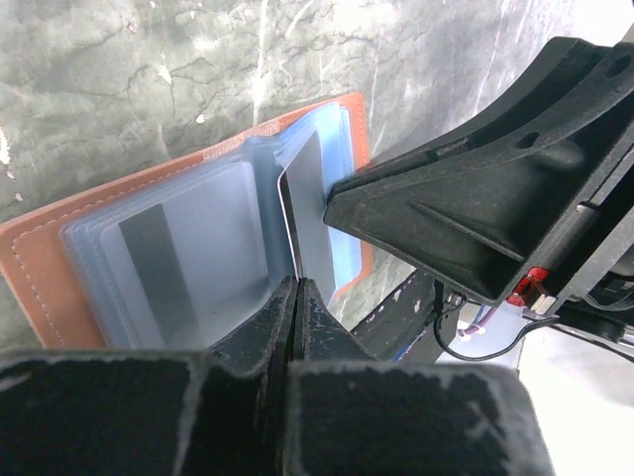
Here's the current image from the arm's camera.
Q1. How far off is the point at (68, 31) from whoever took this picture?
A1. ~0.099m.

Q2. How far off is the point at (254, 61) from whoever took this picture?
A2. ~0.142m.

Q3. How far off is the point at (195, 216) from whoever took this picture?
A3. ~0.137m.

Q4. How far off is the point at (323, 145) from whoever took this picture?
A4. ~0.173m.

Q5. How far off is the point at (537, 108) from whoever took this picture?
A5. ~0.157m.

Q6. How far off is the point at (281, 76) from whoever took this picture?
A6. ~0.153m.

